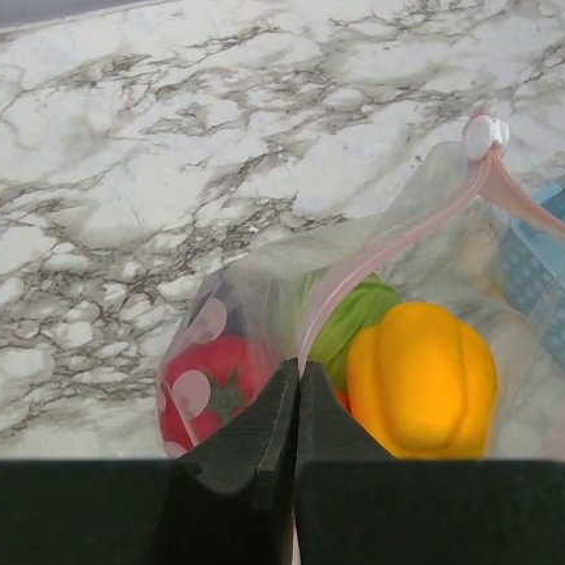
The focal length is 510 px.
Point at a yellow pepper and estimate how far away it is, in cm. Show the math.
Position in the image: (421, 370)
Opposite edges: (348, 380), (496, 380)
Apparent size = 496 - 348 = 148 px
Physical size ≈ 7.5 cm
Distance from the camera = focal length · physical size / apparent size = 510 · 7.5 / 148 = 25.8 cm
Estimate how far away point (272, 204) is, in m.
0.480
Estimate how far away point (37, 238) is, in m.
0.442
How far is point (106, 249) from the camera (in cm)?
44.5
